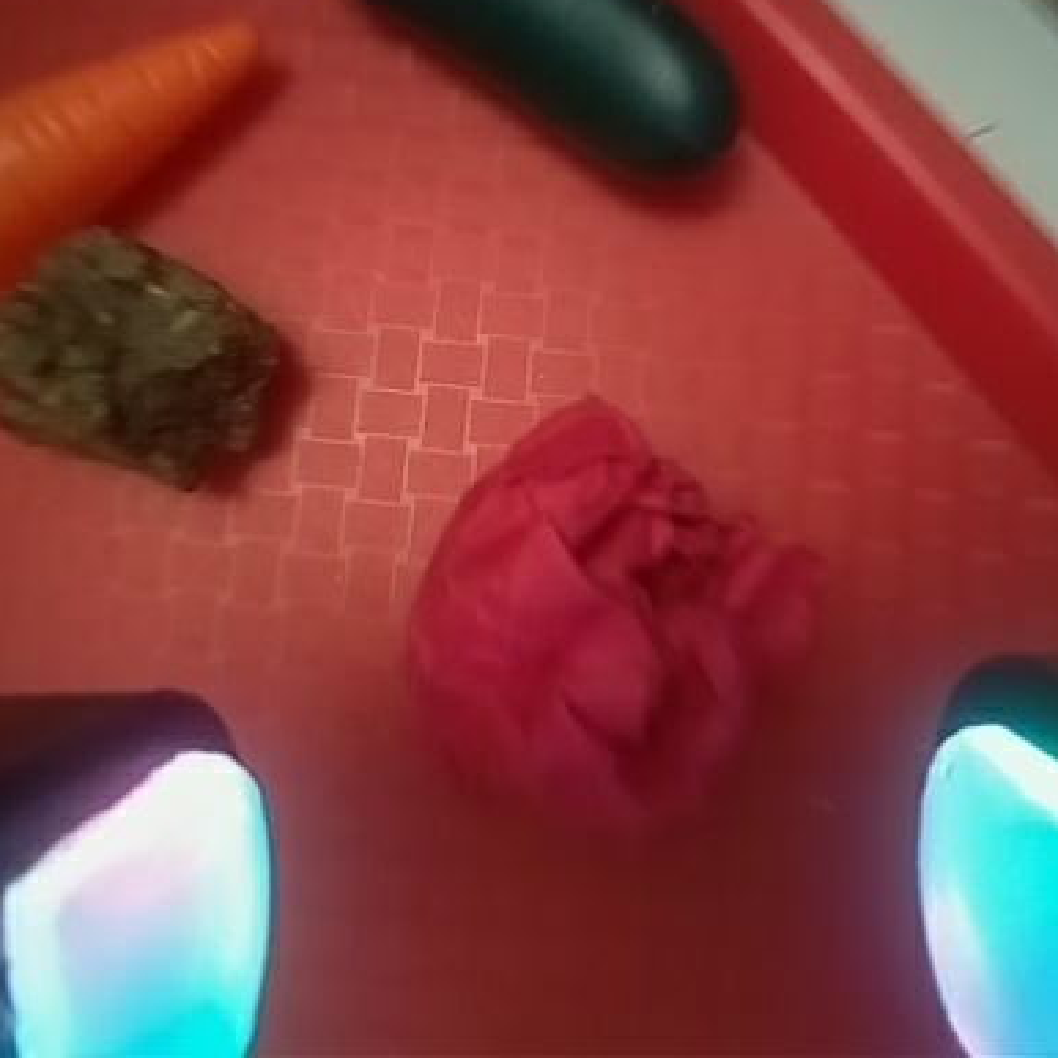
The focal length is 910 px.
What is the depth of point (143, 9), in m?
0.146
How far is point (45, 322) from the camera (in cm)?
11.0
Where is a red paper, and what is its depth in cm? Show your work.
Pixel: (598, 626)
Edges: (485, 788), (696, 483)
Size in the image = sqrt((696 - 485)^2 + (788 - 483)^2) = 371 px
Physical size ≈ 4.1 cm
Distance from the camera = focal length * physical size / size in the image = 910 * 4.1 / 371 = 10.1 cm
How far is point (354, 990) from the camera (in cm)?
12.4
